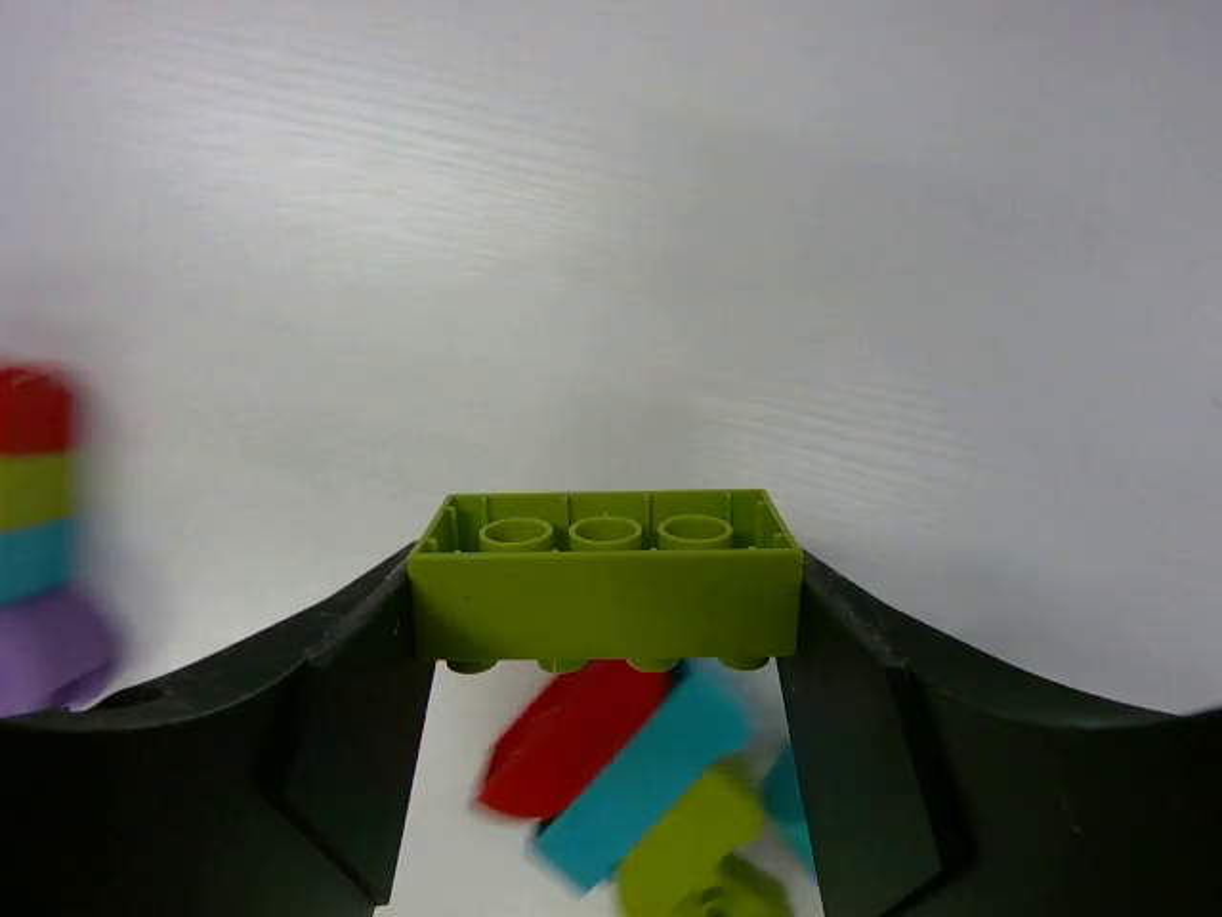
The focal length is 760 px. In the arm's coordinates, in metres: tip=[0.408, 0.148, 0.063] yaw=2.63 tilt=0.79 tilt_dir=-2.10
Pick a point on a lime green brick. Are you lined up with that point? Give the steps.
Lime green brick: pixel (606, 595)
Going straight down, the gripper lands at: (604, 560)
Gap right in the picture ~ 0.000 m
Gap up in the picture ~ 0.000 m
Picture right, in the arm's axes = (cos(yaw), sin(yaw)) = (cos(2.63), sin(2.63)) = (-0.872, 0.490)
Picture up, in the arm's axes = (-sin(yaw), cos(yaw)) = (-0.490, -0.872)
Move = gap right * picture right + gap up * picture up = 0.000 * (-0.872, 0.490) + 0.000 * (-0.490, -0.872) = (0.000, 0.000) m
Goal = tip + move = (0.408, 0.148) + (0.000, 0.000) = (0.408, 0.148) m
Distance to move = sqrt(0.000**2 + 0.000**2) = 0.000 m
Lined up (within 0.02 m)? 0.000 < 0.02, so yes
